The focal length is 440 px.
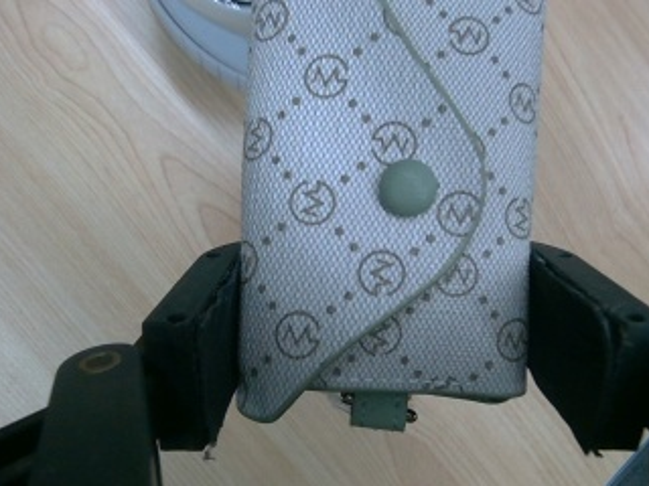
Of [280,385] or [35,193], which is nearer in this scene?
[280,385]

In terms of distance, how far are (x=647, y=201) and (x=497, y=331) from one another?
24.4cm

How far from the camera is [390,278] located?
0.08 meters

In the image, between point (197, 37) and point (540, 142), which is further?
point (540, 142)

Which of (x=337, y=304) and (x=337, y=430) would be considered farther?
(x=337, y=430)

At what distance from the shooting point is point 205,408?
0.07m

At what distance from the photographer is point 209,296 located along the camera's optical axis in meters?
0.07

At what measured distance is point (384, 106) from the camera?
0.08 meters

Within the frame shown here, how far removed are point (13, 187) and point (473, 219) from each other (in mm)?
208

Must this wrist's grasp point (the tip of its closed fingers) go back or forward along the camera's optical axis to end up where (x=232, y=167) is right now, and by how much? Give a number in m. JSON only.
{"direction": "forward", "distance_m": 0.106}

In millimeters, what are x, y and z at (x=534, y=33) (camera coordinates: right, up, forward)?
(40, 40, 82)

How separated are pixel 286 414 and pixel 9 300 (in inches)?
5.37

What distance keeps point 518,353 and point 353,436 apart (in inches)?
6.43

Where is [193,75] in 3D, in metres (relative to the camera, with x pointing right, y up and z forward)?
(-0.063, 0.081, 0.216)

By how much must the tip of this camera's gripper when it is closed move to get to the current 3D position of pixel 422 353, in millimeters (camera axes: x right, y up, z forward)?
(4, -12, -32)

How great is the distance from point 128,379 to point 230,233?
157 millimetres

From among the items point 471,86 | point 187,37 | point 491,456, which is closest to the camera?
point 471,86

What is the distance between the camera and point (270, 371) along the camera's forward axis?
81mm

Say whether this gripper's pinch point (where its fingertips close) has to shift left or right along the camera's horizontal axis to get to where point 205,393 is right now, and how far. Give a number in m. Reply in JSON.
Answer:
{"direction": "left", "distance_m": 0.033}

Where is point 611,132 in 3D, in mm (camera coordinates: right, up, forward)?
(171, 66, 253)

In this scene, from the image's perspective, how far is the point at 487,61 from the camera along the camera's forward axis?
0.260ft

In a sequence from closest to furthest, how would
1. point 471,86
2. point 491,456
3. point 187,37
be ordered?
1. point 471,86
2. point 187,37
3. point 491,456

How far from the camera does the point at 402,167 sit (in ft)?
0.25

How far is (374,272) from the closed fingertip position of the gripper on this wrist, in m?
0.03

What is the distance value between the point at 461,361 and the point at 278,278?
37 millimetres

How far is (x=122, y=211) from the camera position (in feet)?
0.69

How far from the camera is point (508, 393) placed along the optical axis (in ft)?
0.26
